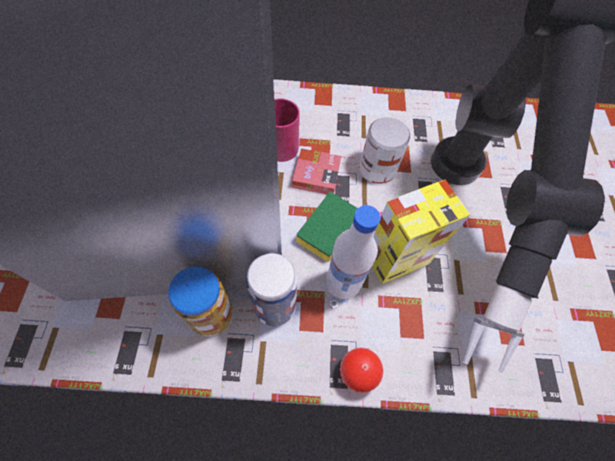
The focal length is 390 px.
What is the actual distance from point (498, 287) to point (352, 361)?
0.729 ft

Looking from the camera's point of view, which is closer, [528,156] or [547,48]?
[547,48]

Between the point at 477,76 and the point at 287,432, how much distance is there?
179.4 cm

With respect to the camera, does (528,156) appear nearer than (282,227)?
No

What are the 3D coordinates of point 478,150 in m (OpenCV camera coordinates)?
(0.307, -0.143, 0.697)

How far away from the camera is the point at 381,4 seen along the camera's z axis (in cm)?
213.5

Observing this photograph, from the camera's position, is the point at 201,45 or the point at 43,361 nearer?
the point at 201,45

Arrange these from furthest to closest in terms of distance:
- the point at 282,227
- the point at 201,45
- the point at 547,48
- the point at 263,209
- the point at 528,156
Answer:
the point at 528,156 > the point at 282,227 > the point at 547,48 > the point at 263,209 > the point at 201,45

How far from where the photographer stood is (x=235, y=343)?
60.7 centimetres

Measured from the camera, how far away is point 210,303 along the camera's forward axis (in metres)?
0.50

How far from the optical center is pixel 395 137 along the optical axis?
0.67 meters

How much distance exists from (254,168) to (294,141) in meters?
0.40

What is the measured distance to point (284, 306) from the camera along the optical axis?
20.91 inches

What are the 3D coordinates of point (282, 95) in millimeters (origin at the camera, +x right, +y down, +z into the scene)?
(-55, -295, 851)

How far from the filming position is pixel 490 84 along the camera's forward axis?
581 millimetres

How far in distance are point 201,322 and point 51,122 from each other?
12.65 inches

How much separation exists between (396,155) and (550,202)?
0.26 metres

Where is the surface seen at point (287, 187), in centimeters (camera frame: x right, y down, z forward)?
(-3.7, -8.2, 74.3)

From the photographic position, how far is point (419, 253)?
586 millimetres

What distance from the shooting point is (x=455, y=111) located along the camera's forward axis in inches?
33.44

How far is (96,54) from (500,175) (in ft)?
2.44

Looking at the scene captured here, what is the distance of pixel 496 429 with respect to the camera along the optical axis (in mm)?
1199

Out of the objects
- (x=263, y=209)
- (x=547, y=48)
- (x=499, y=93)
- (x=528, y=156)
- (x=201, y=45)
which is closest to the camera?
(x=201, y=45)
